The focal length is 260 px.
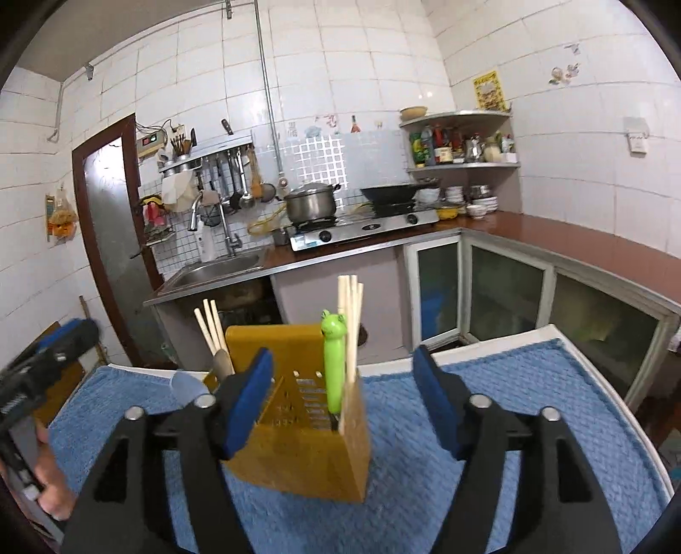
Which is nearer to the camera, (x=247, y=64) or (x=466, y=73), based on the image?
(x=247, y=64)

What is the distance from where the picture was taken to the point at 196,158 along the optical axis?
3.947 ft

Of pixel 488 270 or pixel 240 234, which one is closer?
pixel 488 270

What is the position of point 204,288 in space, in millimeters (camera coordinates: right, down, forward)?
(-561, 35, 972)

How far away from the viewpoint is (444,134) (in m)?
1.35

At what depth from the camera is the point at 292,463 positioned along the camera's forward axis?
0.17m

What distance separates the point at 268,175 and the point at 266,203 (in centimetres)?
16.9

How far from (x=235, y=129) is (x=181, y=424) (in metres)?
1.65

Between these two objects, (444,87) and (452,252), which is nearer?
(452,252)

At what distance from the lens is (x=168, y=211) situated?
1.31 meters

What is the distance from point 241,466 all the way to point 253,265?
3.248 feet

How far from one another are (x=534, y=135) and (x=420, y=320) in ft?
4.14

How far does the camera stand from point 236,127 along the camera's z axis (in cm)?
128.5

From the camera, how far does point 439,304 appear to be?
4.244ft

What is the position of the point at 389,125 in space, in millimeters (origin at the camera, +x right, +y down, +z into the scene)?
(318, -1019, 1495)

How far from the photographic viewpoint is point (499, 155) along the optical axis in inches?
47.08

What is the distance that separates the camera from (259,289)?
1.15 meters

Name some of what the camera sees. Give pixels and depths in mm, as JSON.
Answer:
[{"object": "pot", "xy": [311, 205], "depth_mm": 1161}, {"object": "grey spoon", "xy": [190, 386], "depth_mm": 195}, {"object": "green frog-handled utensil", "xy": [333, 362], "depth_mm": 183}, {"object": "gas stove", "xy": [366, 226], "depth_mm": 1141}, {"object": "white-edged table", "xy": [546, 383], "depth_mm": 260}, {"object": "yellow utensil holder", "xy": [304, 431], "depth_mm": 157}]
